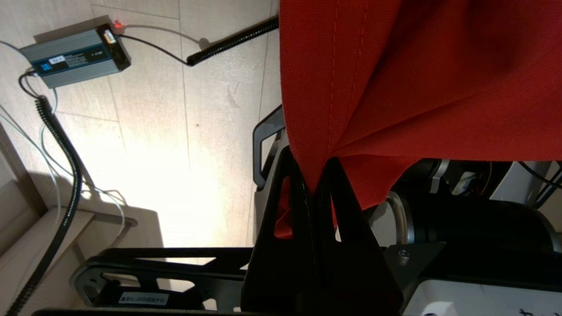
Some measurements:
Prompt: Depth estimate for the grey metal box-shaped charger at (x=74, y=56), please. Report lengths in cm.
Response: 73 cm

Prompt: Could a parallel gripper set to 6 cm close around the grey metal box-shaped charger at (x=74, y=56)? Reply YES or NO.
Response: NO

